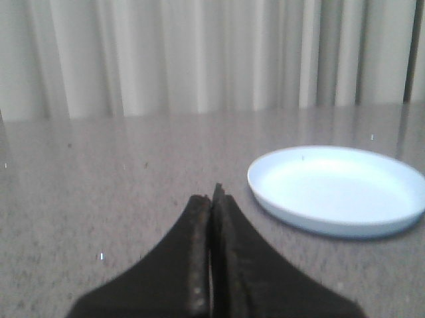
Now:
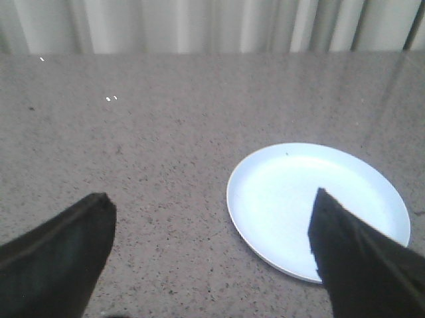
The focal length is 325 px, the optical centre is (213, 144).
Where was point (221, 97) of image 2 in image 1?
[238, 132]
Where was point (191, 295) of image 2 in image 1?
hidden
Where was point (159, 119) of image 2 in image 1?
[182, 145]
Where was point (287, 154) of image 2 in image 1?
[303, 158]
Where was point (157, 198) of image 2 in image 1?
[180, 189]
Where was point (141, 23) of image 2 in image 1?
[166, 89]
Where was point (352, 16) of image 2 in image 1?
[350, 74]
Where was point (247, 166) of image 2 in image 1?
[265, 163]
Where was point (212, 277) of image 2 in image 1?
hidden
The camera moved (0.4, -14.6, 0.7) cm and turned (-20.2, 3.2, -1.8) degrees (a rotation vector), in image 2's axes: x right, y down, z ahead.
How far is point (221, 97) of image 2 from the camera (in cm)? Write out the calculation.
Same point in image 1: (238, 132)
Lens distortion: small
With the camera's turn undone = (238, 132) rotated by (20.2, -3.2, 1.8) degrees = (223, 11)
Shift in y = 11 − 97 = -86 px
Pixels from centre = 11 − 144 = -133 px
Depth = (focal length × move down − pixels from centre × move ahead) ÷ shift = (325 × (-14.6) − (-133) × 0.7) ÷ (-86) = (-4745 − (-93.1)) ÷ (-86) = -4651.9 ÷ (-86) = 54.1 cm
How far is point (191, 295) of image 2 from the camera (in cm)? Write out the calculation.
Same point in image 1: hidden, so can't triangulate
Depth ≈ 28.6 cm
